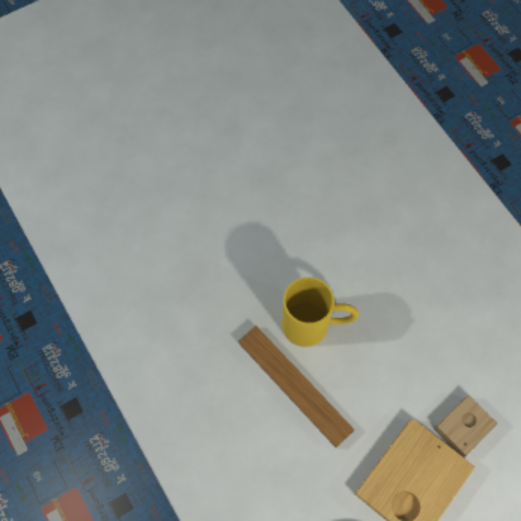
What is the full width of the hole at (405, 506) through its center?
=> about 0.038 metres
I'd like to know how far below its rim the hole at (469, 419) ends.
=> about 0.008 metres
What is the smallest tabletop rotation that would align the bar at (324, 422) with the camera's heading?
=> about 41 degrees
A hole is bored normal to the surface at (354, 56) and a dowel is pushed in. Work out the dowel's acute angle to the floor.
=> about 90 degrees
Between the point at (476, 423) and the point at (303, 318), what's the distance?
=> about 0.275 metres
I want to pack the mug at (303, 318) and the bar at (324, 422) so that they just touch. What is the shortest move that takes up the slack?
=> about 0.022 metres
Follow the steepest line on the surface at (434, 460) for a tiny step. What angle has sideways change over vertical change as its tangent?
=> about 90 degrees
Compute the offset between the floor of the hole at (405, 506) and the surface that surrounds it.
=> about 0.016 metres
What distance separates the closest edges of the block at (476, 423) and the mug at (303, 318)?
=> about 0.177 metres
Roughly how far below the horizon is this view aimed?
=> about 68 degrees
